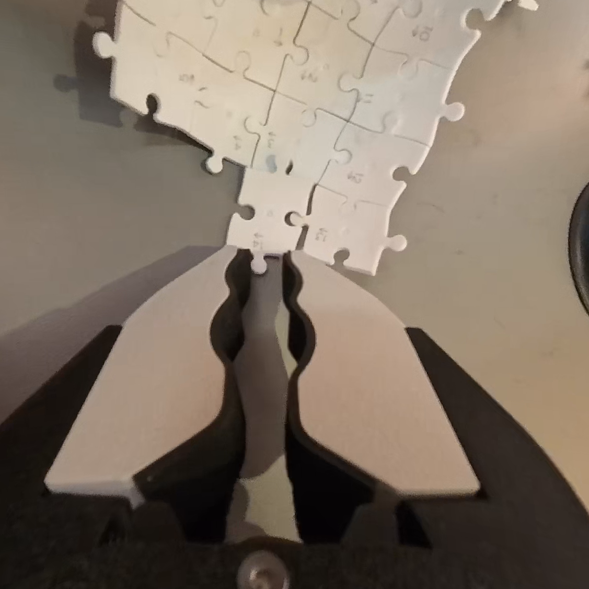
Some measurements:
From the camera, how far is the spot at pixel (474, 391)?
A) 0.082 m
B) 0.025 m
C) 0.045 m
A)
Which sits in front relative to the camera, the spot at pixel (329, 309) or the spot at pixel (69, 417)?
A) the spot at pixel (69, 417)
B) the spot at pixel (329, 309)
A)
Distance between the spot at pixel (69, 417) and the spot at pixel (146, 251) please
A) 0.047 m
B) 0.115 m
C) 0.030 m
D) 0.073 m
D)
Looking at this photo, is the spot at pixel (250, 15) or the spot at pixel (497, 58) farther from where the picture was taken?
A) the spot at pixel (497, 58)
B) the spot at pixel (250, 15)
A)
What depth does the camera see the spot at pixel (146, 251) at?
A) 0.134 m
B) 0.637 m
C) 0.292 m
A)
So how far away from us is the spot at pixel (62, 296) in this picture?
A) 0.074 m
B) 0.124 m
B)
